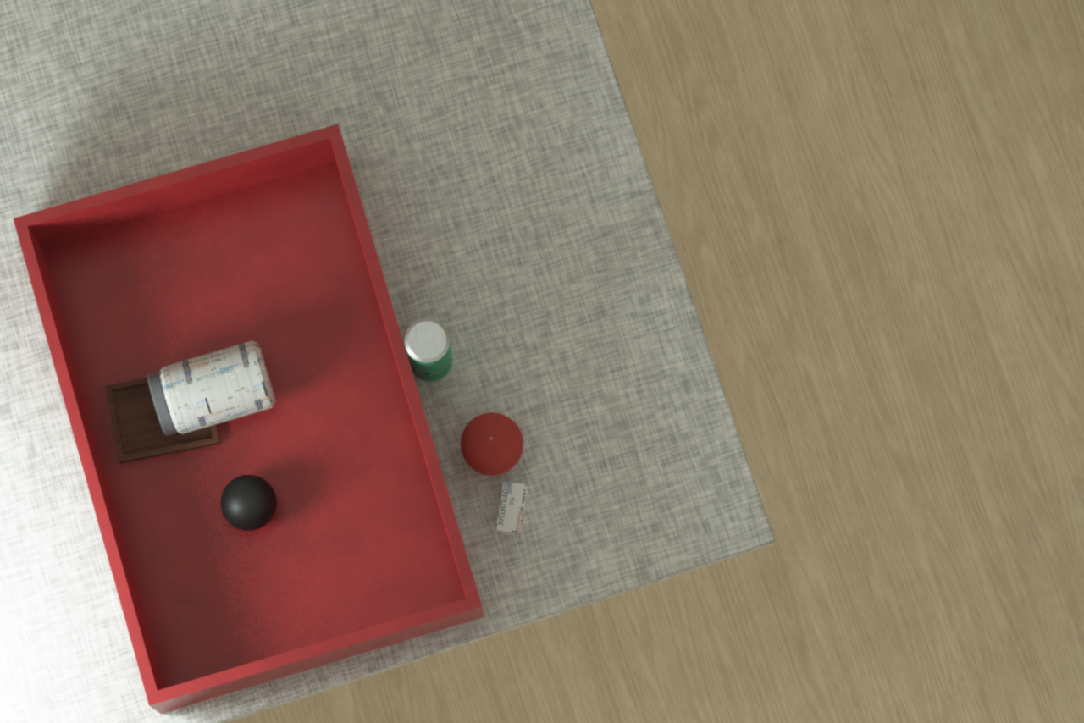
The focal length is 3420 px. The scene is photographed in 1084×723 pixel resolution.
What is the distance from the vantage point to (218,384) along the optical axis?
4033mm

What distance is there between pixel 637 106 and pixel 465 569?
112.8cm

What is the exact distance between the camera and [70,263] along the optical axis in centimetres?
414.7

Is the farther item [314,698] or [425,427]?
[314,698]

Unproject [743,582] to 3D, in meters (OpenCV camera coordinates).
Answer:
(0.280, 0.308, 4.763)

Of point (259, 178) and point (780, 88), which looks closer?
point (259, 178)

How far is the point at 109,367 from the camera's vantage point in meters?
4.124

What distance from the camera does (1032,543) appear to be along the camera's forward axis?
477.3 centimetres

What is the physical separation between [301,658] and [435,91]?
2.400 feet

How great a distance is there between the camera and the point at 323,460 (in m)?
4.104

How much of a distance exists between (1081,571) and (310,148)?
53.30 inches

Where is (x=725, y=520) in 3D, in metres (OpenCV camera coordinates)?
(0.220, 0.190, 4.094)

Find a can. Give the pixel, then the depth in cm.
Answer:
(428,350), 399.5 cm

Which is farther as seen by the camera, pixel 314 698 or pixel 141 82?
pixel 314 698

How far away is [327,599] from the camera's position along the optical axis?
4073 millimetres

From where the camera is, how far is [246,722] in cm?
472.7

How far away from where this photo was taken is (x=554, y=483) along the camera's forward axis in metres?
4.102

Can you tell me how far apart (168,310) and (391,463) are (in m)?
0.330

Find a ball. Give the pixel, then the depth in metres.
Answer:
(248, 502), 4.028 metres
